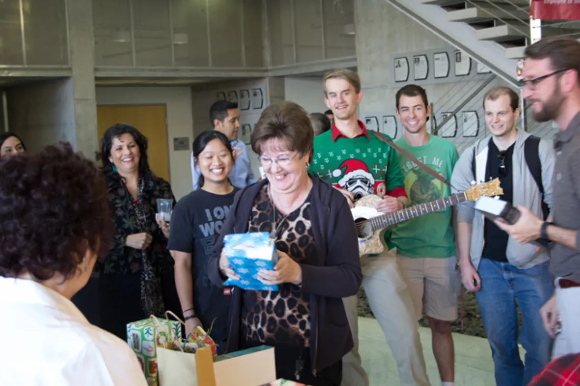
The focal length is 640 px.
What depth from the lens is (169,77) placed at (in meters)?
12.8

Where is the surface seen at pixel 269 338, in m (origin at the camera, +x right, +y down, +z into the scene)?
(-0.08, 0.56, 2.45)

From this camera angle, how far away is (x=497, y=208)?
8.61 feet

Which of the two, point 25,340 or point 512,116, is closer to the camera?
point 25,340

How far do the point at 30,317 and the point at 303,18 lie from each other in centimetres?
1213

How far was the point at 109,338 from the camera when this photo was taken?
132cm

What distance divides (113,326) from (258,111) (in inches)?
402

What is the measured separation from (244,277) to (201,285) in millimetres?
1113

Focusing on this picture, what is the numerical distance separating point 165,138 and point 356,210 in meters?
11.3

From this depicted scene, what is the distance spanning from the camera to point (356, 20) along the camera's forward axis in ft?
38.8

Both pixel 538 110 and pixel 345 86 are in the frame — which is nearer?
pixel 538 110

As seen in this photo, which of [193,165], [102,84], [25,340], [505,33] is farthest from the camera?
[102,84]

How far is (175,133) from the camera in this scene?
14555 millimetres

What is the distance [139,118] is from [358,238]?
36.7ft

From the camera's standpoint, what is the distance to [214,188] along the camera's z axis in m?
3.55

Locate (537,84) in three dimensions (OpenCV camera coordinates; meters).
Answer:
(1.04, -0.46, 2.69)

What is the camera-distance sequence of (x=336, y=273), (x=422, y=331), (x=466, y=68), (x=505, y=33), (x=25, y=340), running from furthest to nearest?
(x=466, y=68)
(x=505, y=33)
(x=422, y=331)
(x=336, y=273)
(x=25, y=340)

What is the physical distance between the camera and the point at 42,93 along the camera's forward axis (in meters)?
12.5

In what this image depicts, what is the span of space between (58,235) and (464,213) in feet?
9.60

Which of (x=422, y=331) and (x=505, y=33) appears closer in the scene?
(x=422, y=331)

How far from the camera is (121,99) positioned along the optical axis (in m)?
14.0

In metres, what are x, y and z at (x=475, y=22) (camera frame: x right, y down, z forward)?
(2.32, -2.14, 7.95)

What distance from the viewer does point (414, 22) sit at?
10.8 meters
